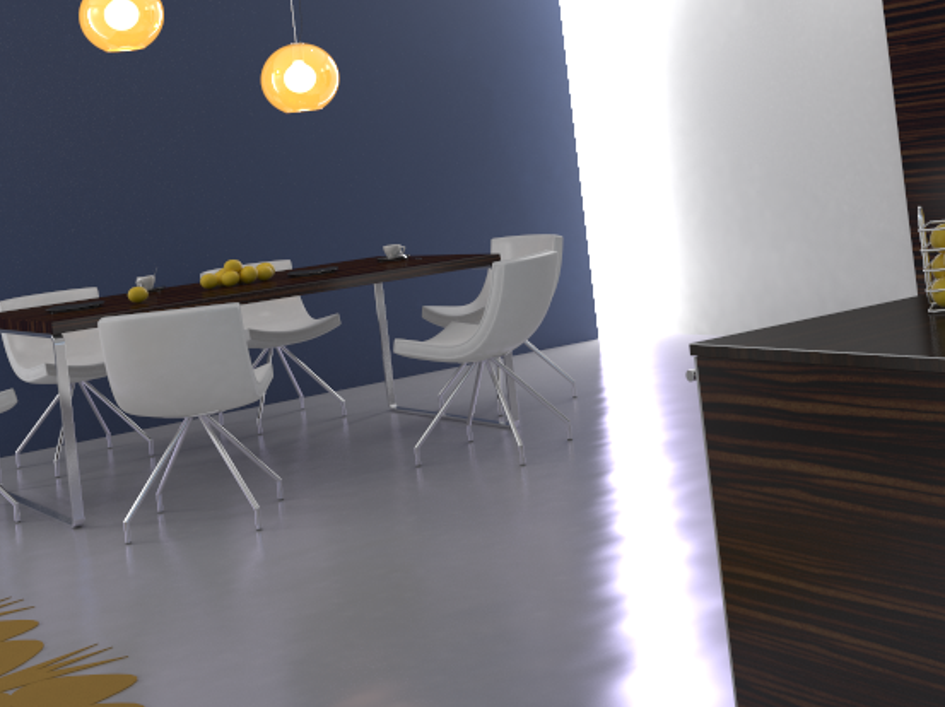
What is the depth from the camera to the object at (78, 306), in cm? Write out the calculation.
Edge pixels: (47, 310), (103, 301)
Actual span parallel to the image plane ≈ 23.2 cm
Apparent span = √((103 − 47)² + (310 − 301)²) = 57 px
Focal length ≈ 1520 px
Distance from the camera = focal length × actual span ÷ apparent span = 1520 × 23.2 ÷ 57 = 618.7 cm
